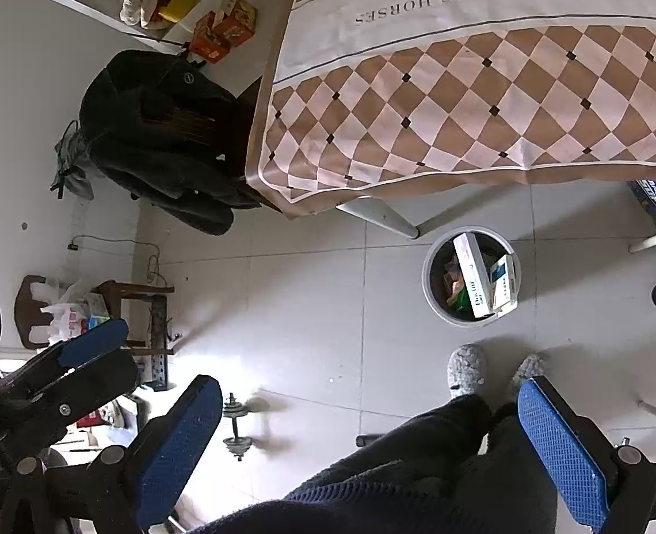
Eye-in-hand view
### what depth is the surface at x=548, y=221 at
0.938 m

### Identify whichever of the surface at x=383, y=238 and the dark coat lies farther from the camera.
The surface at x=383, y=238

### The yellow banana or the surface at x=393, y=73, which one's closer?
I can't see the yellow banana here.

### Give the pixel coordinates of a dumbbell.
x=236, y=443

